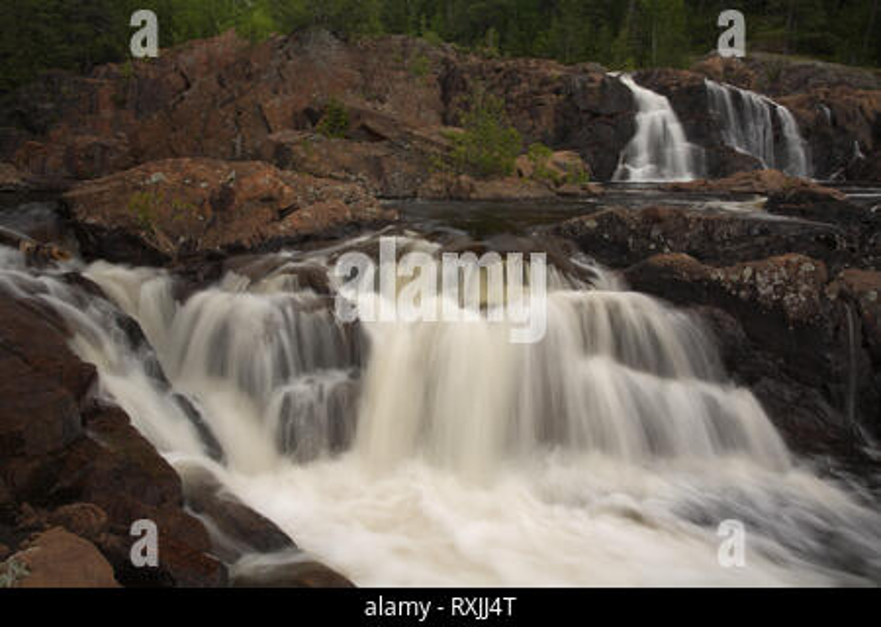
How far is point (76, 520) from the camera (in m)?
3.928
